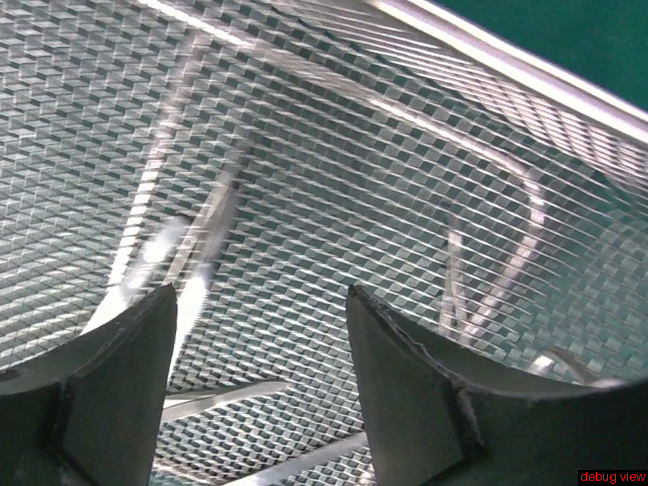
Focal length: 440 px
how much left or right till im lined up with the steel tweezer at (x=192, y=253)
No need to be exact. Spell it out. left: three centimetres
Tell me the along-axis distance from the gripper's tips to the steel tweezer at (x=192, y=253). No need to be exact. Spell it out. three centimetres
